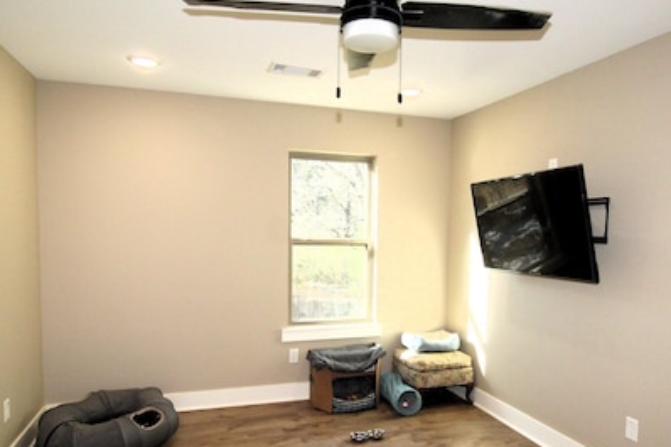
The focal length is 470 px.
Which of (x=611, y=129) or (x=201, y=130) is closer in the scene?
(x=611, y=129)

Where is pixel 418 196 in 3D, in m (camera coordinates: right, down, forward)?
(0.79, -0.24, 4.47)

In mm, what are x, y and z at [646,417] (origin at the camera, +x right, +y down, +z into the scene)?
(1742, 1085, 2480)

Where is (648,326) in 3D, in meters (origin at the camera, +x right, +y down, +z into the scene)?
(1.74, 0.57, 2.52)

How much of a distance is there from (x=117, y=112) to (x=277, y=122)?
1223 millimetres

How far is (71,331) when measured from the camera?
11.9 ft

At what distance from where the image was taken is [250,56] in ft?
10.1

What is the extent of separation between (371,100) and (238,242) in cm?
160

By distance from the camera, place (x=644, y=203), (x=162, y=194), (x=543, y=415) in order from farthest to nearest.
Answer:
(x=162, y=194)
(x=543, y=415)
(x=644, y=203)

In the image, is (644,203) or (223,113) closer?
(644,203)

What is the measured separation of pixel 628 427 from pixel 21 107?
4.31m

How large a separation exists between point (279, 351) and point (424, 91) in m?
2.44

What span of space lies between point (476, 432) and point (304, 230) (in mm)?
2206

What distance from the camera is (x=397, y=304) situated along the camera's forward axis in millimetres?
4363

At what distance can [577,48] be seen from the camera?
9.14ft

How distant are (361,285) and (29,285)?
2.60 m

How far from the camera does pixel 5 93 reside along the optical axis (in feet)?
10.00

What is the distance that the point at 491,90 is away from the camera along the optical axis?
3632mm

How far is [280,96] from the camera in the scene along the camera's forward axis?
396 cm

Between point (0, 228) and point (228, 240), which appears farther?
point (228, 240)

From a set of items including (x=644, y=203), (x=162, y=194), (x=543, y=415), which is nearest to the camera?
(x=644, y=203)

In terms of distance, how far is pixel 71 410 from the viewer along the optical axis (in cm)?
308

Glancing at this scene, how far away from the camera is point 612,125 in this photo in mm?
2838
